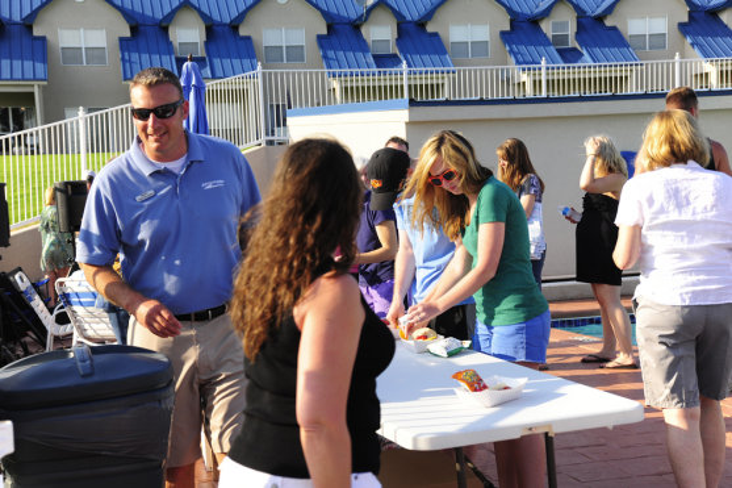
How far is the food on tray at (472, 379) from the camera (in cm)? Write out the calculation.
Edges: (459, 370), (484, 390)
Physical size: about 11.1 cm
Size in the image = sqrt((484 - 459)^2 + (390 - 370)^2) = 32 px
Focal length: about 830 px
Distance = focal length * physical size / size in the image = 830 * 11.1 / 32 = 287.9 cm
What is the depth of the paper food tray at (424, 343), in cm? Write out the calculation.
Edges: (400, 342), (443, 338)
Physical size: about 19.9 cm
Size in the image = sqrt((443 - 400)^2 + (342 - 338)^2) = 43 px
Distance = focal length * physical size / size in the image = 830 * 19.9 / 43 = 384.1 cm
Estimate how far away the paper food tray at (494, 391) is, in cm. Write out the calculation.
Edges: (459, 399), (527, 379)
Physical size: about 24.6 cm
Size in the image = sqrt((527 - 459)^2 + (399 - 379)^2) = 71 px
Distance = focal length * physical size / size in the image = 830 * 24.6 / 71 = 287.6 cm
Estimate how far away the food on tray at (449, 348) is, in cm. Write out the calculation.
Edges: (432, 354), (461, 340)
Physical size: about 14.3 cm
Size in the image = sqrt((461 - 432)^2 + (354 - 340)^2) = 32 px
Distance = focal length * physical size / size in the image = 830 * 14.3 / 32 = 370.9 cm
